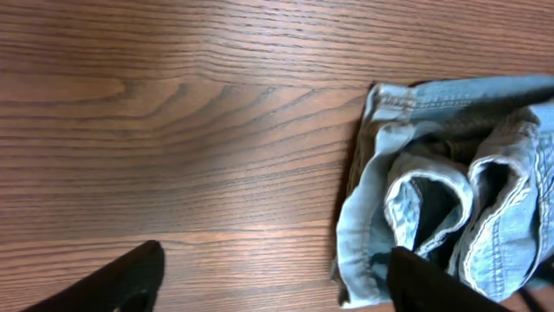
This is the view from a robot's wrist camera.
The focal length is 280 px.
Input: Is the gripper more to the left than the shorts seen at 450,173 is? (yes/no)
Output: yes
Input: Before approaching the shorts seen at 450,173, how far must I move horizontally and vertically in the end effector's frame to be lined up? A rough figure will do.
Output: 13 centimeters right, 3 centimeters down
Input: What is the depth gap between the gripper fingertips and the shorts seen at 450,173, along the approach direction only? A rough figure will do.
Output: 11 centimeters
